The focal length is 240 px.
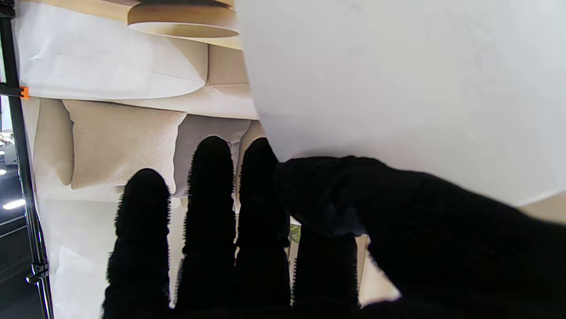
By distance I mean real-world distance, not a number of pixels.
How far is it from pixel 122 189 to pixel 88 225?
11.6cm

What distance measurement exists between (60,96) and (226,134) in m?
0.343

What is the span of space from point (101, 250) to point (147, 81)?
39.8 centimetres

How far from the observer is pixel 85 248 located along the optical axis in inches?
21.57

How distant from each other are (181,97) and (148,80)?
7.3cm

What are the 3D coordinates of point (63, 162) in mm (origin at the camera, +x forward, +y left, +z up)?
(521, 456, -8)

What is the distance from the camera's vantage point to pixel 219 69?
49.3cm

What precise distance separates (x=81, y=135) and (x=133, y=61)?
0.645 feet

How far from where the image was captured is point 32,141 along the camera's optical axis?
1.665 ft

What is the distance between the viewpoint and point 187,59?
48.4cm

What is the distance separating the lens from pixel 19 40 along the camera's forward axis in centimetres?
46.6

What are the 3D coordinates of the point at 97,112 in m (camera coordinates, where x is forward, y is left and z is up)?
(0.505, 0.367, 0.098)

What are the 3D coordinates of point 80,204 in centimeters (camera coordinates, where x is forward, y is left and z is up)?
(53.9, 43.1, -10.1)

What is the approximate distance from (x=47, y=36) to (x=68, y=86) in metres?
0.101

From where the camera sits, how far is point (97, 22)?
0.460m

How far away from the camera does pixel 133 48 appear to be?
478 mm

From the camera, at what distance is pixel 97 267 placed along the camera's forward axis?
0.551 m

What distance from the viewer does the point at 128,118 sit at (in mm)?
510
